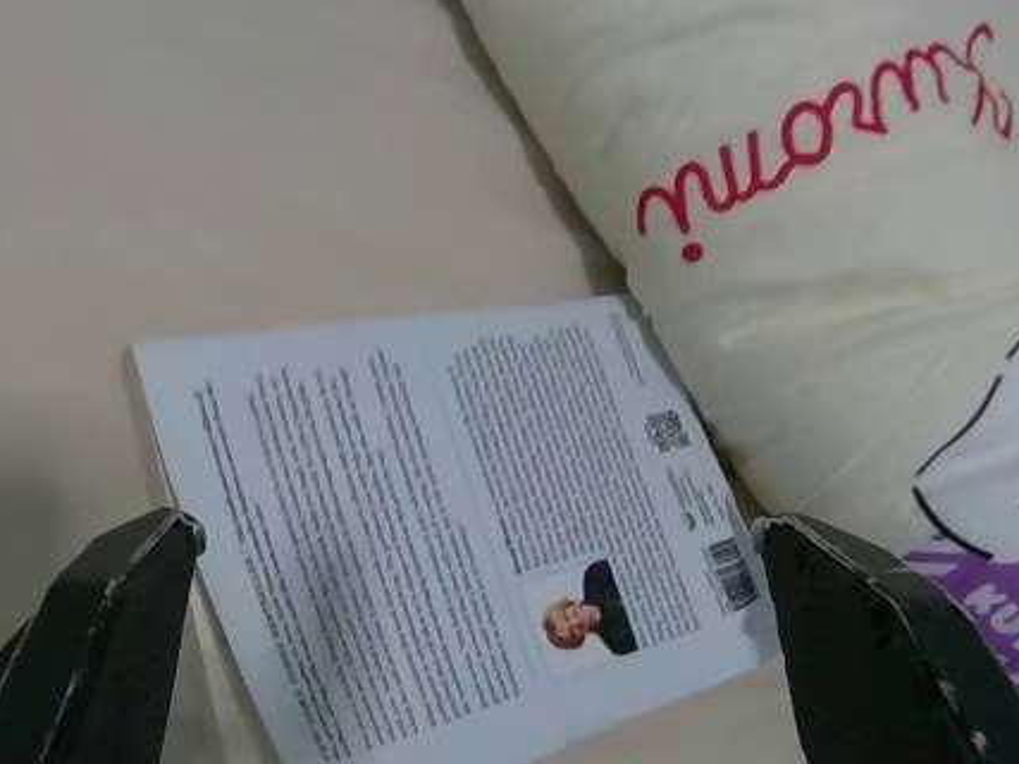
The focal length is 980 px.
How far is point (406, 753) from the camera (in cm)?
28.4
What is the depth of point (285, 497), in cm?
29.0
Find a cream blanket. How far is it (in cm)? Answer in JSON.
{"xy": [843, 206], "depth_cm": 31.4}
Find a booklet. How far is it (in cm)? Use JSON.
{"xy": [449, 528], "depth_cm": 30.8}
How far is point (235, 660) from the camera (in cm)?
27.5
